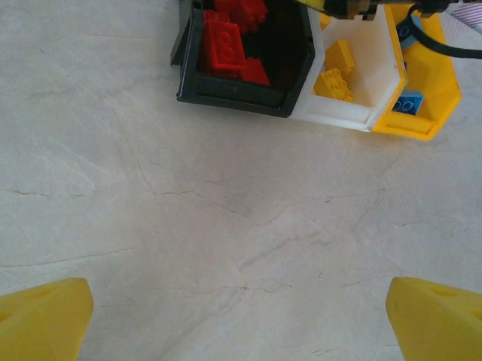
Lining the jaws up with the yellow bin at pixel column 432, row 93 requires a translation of 0.273 meters to the right and 0.004 meters up.
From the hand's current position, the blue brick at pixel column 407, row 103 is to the right.
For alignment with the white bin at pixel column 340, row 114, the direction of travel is right.
